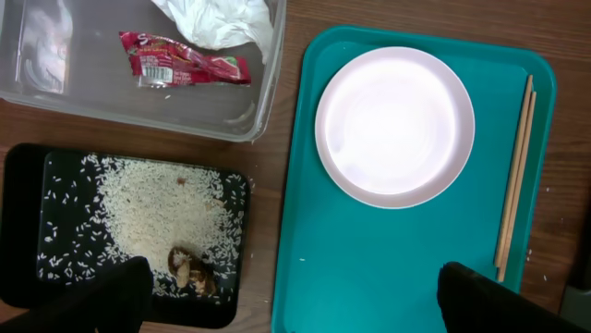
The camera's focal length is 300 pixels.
3D dist the red wrapper @ (185, 60) to the chopsticks @ (514, 176): 417 mm
3D dist the teal tray @ (369, 259) to the pink plate @ (396, 125): 171 mm
the pink plate - width: 190 mm
nearest to cam (the red wrapper|the teal tray): the red wrapper
the pink plate distance to camera: 366 mm
